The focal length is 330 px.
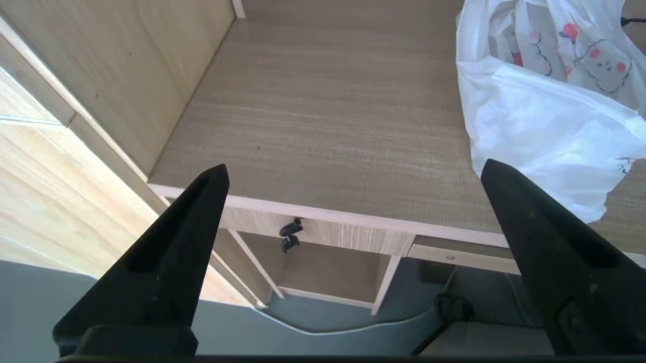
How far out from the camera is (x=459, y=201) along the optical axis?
352mm

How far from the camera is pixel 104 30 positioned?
29.6 centimetres

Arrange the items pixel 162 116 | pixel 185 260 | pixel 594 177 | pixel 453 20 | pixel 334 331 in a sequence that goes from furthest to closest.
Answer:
pixel 334 331 → pixel 453 20 → pixel 162 116 → pixel 594 177 → pixel 185 260

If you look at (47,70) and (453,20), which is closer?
(47,70)

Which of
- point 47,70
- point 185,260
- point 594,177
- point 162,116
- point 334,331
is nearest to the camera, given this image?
point 185,260

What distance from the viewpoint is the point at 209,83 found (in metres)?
0.459

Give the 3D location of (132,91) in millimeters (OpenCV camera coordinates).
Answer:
(-201, -100, 341)

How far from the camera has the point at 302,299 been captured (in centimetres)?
99.1

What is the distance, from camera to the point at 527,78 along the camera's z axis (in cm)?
28.7

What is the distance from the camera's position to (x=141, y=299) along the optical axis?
0.073m

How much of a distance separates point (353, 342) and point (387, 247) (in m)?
0.592

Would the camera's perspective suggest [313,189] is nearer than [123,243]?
Yes

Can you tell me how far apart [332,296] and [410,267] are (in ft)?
0.933

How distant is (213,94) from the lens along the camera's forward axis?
1.467 feet

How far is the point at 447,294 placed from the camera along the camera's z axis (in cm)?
97.1

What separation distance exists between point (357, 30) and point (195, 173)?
0.318 m

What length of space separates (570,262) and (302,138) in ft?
1.125

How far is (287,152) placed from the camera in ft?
1.292

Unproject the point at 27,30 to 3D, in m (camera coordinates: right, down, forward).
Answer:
(-0.214, -0.113, 0.234)

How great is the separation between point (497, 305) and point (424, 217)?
79.1 centimetres

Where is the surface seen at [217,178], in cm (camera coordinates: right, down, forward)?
(-3.9, -0.3, 11.9)

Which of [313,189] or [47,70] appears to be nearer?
[47,70]

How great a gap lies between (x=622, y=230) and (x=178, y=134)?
49.5cm
